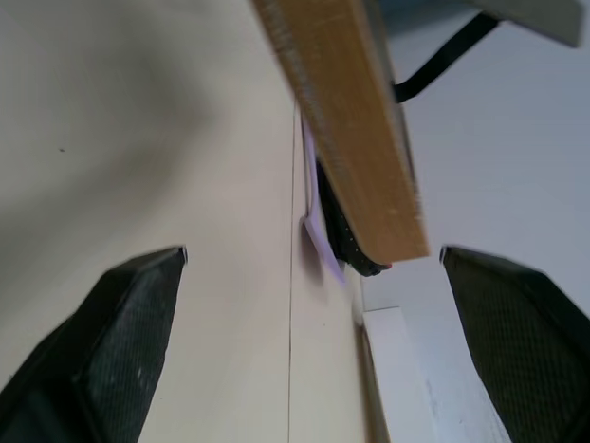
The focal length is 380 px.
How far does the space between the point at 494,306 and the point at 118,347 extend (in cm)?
7.3

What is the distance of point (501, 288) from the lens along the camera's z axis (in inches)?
2.95

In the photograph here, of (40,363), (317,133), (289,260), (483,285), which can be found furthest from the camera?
(289,260)

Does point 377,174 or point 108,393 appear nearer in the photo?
point 108,393

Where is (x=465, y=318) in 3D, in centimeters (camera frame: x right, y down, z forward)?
(4.2, 2.4, 9.2)

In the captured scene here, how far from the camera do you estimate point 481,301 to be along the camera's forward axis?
83mm

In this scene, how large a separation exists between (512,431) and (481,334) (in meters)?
0.019

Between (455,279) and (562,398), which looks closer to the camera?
(562,398)

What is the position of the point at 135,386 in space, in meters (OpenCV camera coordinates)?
(-0.030, 0.031, 0.069)

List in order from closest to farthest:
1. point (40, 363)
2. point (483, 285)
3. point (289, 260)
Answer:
point (40, 363)
point (483, 285)
point (289, 260)

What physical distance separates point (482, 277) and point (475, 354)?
19 mm

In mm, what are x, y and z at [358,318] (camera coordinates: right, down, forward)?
(96, 148, 575)

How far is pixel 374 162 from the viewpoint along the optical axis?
126 millimetres

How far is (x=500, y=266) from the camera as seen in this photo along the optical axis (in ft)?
0.254

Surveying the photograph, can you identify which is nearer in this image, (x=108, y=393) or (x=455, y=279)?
(x=108, y=393)

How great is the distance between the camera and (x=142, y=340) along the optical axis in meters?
0.072

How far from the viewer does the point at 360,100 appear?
108 millimetres

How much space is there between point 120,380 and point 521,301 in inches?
2.85

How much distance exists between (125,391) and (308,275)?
31.0cm

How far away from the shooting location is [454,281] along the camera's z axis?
0.318ft

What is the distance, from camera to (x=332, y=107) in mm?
109

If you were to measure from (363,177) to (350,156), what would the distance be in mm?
11

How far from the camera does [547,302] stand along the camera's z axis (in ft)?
0.214
